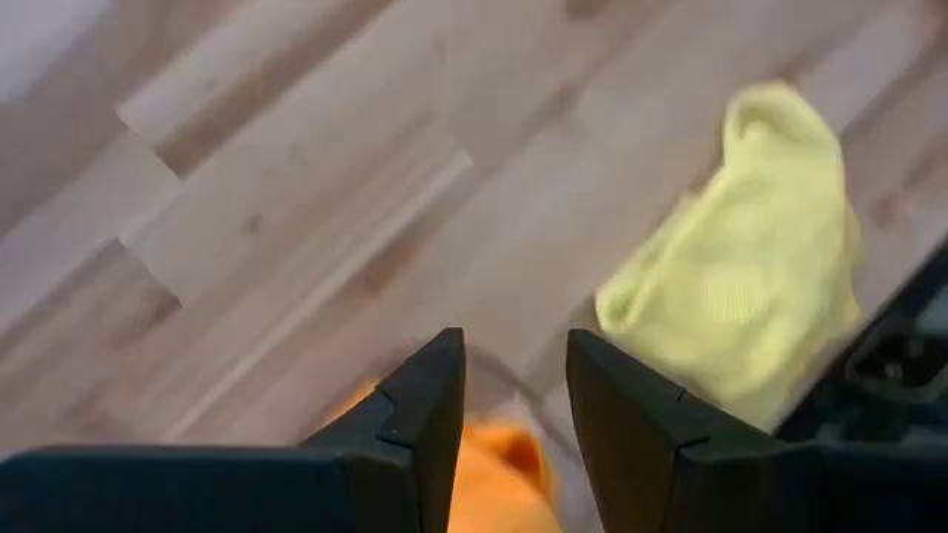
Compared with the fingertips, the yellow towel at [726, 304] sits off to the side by 11.3 cm right.
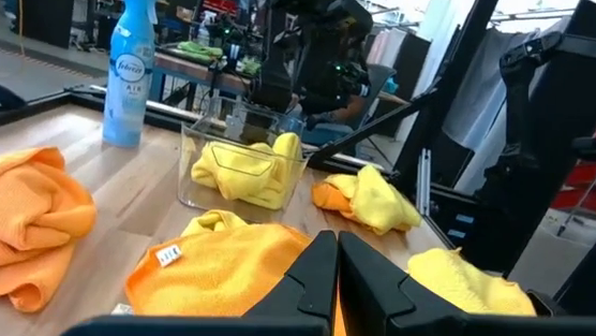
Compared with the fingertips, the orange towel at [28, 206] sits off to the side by 24.9 cm left.
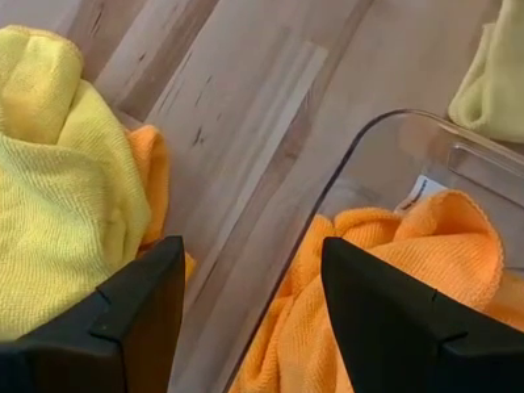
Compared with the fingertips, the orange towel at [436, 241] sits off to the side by 10.1 cm right.
